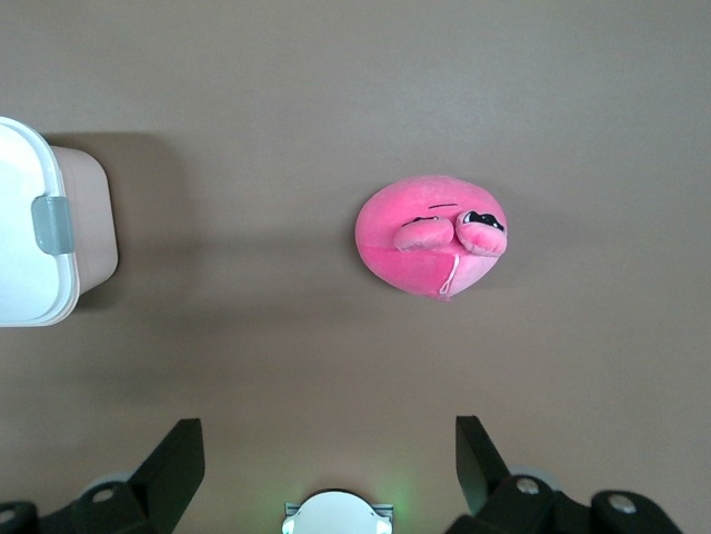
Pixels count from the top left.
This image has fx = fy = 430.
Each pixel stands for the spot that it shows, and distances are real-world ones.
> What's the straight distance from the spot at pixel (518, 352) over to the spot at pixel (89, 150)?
698 millimeters.
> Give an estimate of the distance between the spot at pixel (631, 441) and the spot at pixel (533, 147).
491 millimeters.
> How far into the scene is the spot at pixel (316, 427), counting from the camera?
702 millimeters.
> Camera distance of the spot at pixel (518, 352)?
654 millimeters.
